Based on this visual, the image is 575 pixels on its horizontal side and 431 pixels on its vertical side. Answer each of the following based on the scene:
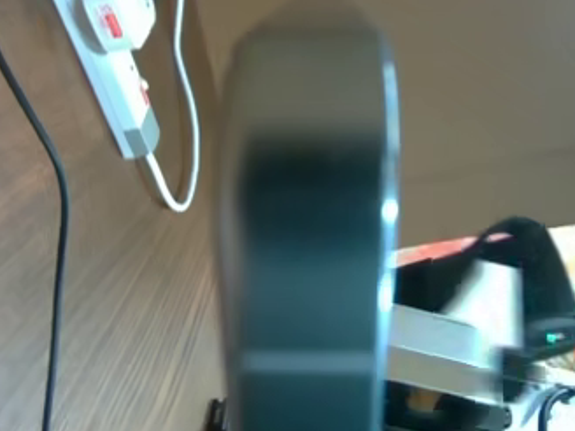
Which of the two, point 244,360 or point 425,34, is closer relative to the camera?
point 244,360

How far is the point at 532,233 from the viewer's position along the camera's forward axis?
0.247 meters

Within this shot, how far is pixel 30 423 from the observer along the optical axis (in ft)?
1.066

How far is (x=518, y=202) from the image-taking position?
939mm

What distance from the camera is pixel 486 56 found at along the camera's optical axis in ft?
2.683

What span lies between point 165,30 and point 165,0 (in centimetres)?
4.4

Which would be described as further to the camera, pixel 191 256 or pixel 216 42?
pixel 216 42

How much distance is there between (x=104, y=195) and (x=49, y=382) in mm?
162

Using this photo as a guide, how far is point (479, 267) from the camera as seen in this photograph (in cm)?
24.7

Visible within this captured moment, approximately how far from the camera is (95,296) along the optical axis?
423 millimetres

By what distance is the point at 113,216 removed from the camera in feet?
1.552

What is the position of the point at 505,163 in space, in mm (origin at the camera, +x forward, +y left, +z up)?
(903, -353, 83)

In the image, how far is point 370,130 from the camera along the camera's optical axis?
0.048 meters

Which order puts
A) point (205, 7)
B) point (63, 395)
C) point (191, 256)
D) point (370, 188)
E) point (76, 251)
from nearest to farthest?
1. point (370, 188)
2. point (63, 395)
3. point (76, 251)
4. point (191, 256)
5. point (205, 7)

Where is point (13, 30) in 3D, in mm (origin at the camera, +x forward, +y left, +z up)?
(370, 172, 116)

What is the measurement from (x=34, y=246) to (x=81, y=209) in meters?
0.070

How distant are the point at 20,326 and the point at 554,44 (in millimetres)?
784

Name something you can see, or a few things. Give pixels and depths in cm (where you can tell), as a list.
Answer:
- socket (125, 97): 47.0 cm
- black cable (62, 253)
- phone (307, 235): 4.9 cm
